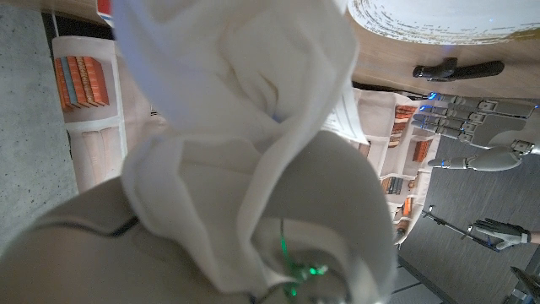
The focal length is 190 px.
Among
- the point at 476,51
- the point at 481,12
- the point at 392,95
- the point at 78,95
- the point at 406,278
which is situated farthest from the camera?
the point at 406,278

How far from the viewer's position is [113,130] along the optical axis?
1.726 ft

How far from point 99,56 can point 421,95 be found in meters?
1.233

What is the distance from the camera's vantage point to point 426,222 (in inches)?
72.63

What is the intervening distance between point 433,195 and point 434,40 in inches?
83.01

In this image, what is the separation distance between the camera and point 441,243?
1.745 metres

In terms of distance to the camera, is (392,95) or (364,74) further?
(392,95)

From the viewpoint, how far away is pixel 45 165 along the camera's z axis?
60.3 centimetres

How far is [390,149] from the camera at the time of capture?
3.111 ft

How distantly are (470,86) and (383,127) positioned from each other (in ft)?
1.087

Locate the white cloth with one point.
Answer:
[245,127]

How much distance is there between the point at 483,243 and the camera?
4.905ft

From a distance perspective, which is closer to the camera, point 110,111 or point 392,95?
point 110,111

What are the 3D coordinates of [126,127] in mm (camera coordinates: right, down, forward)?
(-421, -82, 565)

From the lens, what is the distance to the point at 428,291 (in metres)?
1.773

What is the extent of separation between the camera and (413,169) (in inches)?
39.82

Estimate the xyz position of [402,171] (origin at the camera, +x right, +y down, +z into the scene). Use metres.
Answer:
(0.738, 0.072, 1.011)

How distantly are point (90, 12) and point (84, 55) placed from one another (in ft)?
0.321
